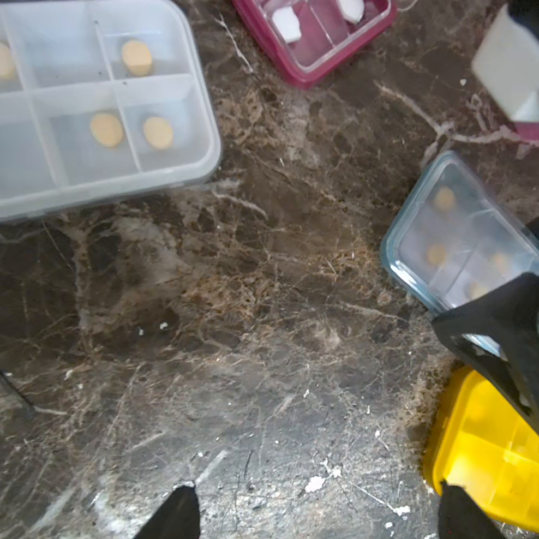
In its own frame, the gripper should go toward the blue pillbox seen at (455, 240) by 7.5 centimeters right and 2.6 centimeters up.
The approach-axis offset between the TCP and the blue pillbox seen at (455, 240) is 12.9 centimeters.
